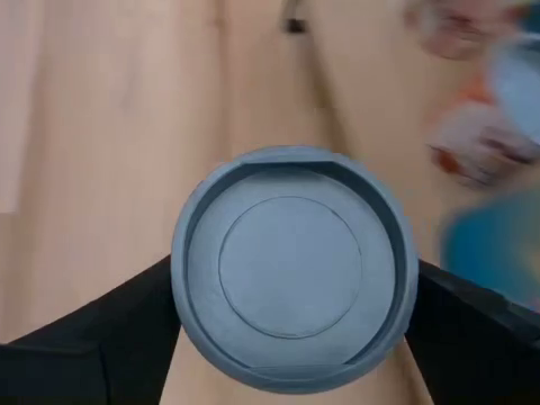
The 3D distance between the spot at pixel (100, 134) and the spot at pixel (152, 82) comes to 53 mm.
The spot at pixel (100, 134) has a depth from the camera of 248 mm.
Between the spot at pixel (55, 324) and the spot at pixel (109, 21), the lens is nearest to the spot at pixel (55, 324).
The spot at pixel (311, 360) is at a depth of 86 mm.
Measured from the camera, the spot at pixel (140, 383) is 73 mm away.
